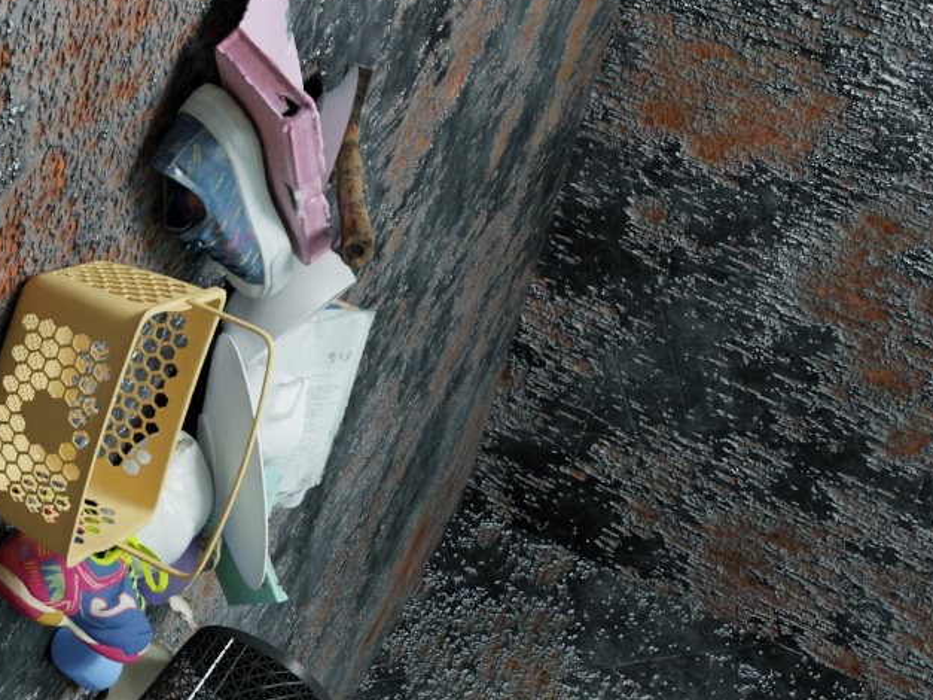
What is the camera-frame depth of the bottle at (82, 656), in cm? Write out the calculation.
Opposite edges: (51, 640), (116, 682)
Real size parallel to the image plane ~ 6.9 cm
Apparent size = sqrt((116 - 51)**2 + (682 - 640)**2) = 77 px
Focal length ~ 1370 px
Depth = focal length * real size / apparent size = 1370 * 6.9 / 77 = 122.8 cm
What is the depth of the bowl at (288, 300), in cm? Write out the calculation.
Opposite edges: (223, 337), (336, 252)
Real size parallel to the image plane ~ 12.9 cm
Apparent size = sqrt((336 - 223)**2 + (337 - 252)**2) = 141 px
Depth = focal length * real size / apparent size = 1370 * 12.9 / 141 = 125.3 cm
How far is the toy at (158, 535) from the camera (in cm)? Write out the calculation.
Opposite edges: (186, 433), (145, 604)
Real size parallel to the image plane ~ 15.4 cm
Apparent size = sqrt((186 - 145)**2 + (604 - 433)**2) = 176 px
Depth = focal length * real size / apparent size = 1370 * 15.4 / 176 = 119.9 cm
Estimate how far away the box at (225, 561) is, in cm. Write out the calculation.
Opposite edges: (264, 468), (272, 604)
Real size parallel to the image plane ~ 13.7 cm
Apparent size = sqrt((272 - 264)**2 + (604 - 468)**2) = 136 px
Depth = focal length * real size / apparent size = 1370 * 13.7 / 136 = 138.0 cm
